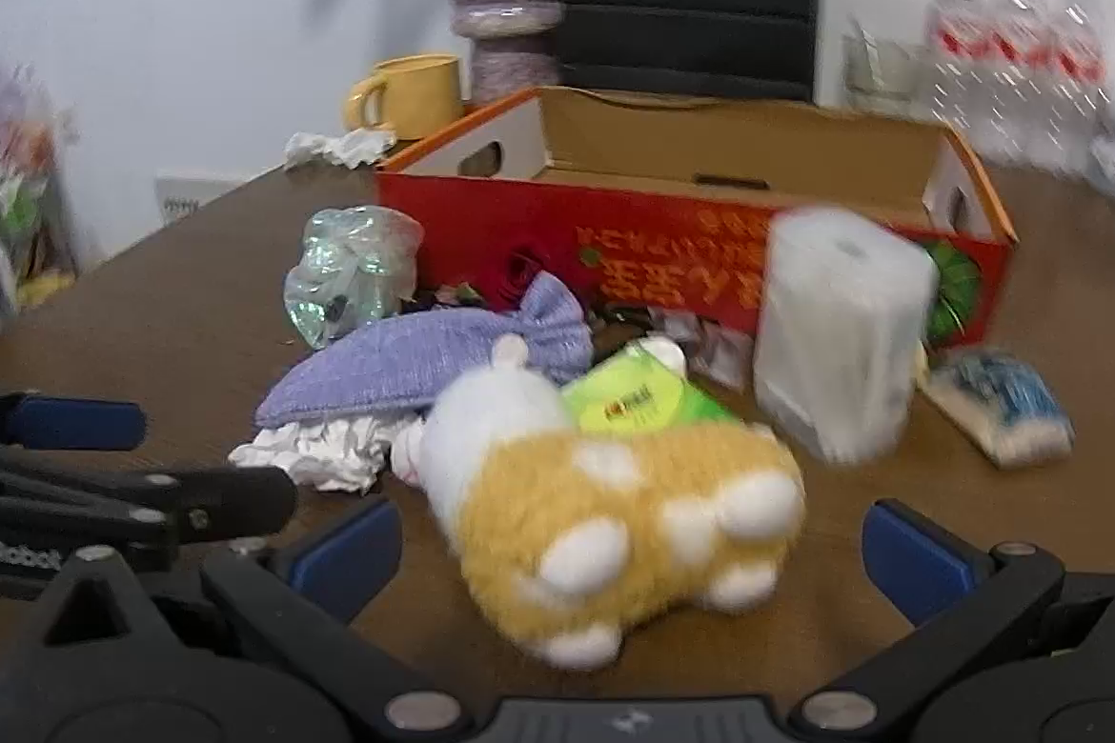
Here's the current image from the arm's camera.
How far does the tissue lie from the point of view of this shot? Round it. 24 centimetres
distance from the wrapped paper roll at (837, 334) to the tissue at (317, 448)? Round it. 20 centimetres
The wrapped paper roll — real length? Round it. 10 centimetres
